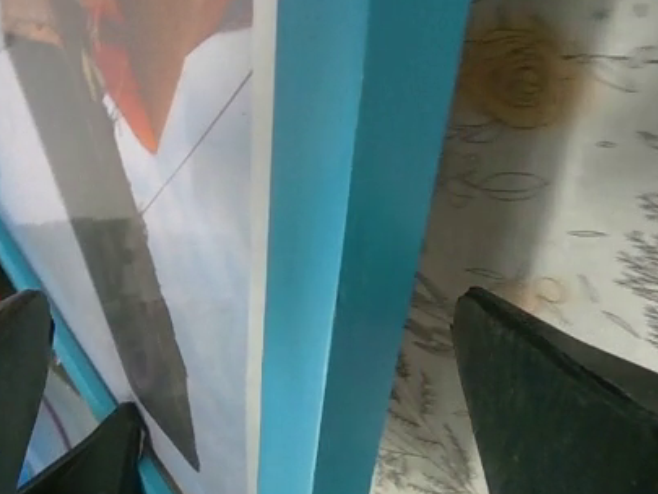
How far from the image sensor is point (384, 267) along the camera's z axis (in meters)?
0.12

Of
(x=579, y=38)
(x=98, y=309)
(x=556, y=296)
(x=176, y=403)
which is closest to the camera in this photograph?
(x=579, y=38)

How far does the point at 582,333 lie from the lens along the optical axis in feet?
0.67

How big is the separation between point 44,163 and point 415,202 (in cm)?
22.9

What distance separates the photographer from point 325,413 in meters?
0.14

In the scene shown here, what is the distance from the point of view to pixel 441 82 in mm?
104

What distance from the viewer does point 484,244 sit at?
0.692 ft

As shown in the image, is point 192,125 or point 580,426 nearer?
point 580,426

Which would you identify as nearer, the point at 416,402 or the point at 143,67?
the point at 143,67

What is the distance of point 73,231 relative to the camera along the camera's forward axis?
0.29 metres

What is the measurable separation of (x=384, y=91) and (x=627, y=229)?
0.335ft

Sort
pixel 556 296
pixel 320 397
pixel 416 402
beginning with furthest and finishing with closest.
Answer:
pixel 416 402
pixel 556 296
pixel 320 397

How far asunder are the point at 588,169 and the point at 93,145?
15.7 cm

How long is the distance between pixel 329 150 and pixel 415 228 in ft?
0.07

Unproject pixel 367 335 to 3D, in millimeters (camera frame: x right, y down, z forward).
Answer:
(7, 16, 130)

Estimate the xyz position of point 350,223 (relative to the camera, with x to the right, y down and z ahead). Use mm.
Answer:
(3, -4, 111)

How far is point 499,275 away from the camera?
21.3cm

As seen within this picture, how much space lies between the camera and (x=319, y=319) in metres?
0.12

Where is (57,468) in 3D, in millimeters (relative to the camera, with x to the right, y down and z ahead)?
(-121, 99, 306)

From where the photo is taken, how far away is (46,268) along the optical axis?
355 millimetres

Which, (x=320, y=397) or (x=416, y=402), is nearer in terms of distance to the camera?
(x=320, y=397)

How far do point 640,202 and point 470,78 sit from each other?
0.05 m

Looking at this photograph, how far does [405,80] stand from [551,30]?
0.260 feet
